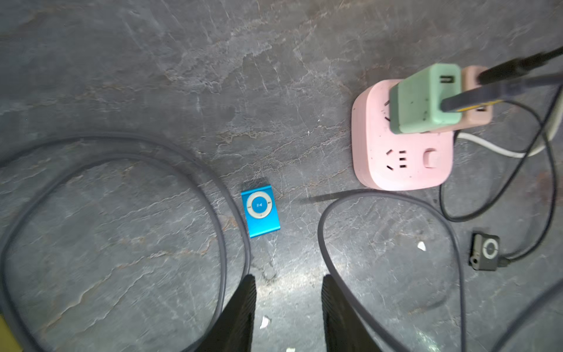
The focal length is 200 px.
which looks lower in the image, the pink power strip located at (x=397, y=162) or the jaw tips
the jaw tips
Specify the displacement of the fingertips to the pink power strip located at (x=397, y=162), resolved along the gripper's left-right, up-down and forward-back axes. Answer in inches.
right: 4.1 inches, up: 0.6 inches and forward: 4.2 inches
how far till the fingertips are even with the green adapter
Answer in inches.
approximately 3.8 inches
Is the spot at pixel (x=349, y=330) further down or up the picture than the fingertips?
down
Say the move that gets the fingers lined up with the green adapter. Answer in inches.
right: 3.9 inches and up: 2.8 inches
